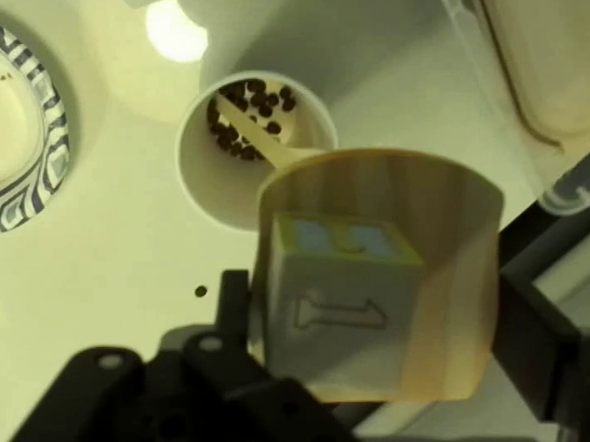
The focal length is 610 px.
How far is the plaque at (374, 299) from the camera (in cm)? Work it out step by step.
True span ~ 6.3 cm
Endpoints: (368, 400), (383, 150)
Span in the image = sqrt((383 - 368)**2 + (400 - 150)**2) = 250 px
Distance = focal length * true span / span in the image = 610 * 6.3 / 250 = 15.4 cm
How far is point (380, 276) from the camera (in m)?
0.135
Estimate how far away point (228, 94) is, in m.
0.414
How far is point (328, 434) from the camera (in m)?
0.089
